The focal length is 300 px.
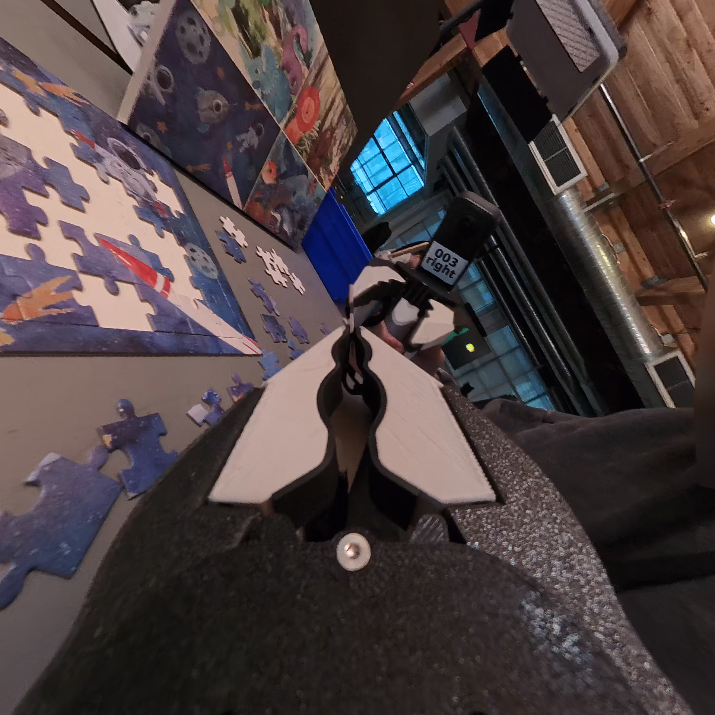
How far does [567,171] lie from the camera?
3017 millimetres

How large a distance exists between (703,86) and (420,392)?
3919 millimetres

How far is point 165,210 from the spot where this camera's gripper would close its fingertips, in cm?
20.5

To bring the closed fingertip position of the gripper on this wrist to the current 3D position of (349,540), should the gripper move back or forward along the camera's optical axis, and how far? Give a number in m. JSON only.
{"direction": "back", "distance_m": 0.096}

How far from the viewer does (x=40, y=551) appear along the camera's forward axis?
9.1 centimetres

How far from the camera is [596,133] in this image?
3.215 meters

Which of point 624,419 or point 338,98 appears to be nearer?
point 624,419

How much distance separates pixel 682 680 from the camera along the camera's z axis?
0.508ft

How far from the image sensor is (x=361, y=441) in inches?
14.17

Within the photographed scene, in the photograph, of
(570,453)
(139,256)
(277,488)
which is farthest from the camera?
(570,453)

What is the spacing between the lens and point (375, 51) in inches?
17.56

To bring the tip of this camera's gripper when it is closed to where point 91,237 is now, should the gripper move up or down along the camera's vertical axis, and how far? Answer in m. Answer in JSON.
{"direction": "up", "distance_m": 0.052}

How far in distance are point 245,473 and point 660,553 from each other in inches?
11.65

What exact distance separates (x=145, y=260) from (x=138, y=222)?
1.55 inches

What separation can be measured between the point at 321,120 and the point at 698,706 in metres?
0.608

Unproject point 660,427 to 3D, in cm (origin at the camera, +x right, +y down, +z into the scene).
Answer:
(29.8, 6.9, 29.5)

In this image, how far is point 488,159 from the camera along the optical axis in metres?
4.804

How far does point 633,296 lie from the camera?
3.148 metres

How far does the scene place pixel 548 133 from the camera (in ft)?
9.919

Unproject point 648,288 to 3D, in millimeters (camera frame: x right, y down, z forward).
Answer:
(3358, -794, 3466)

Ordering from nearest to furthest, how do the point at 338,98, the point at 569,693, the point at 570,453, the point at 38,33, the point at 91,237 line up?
1. the point at 569,693
2. the point at 91,237
3. the point at 38,33
4. the point at 570,453
5. the point at 338,98

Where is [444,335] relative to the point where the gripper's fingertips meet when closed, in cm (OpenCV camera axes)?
(6.1, -0.1, 5.8)

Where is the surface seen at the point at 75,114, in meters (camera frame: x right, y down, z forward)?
(-0.191, -0.164, 0.202)

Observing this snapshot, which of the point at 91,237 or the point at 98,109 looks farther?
the point at 98,109

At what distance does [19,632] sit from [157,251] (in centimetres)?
20.0

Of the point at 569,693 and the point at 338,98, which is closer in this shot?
the point at 569,693

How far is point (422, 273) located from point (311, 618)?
1.000ft
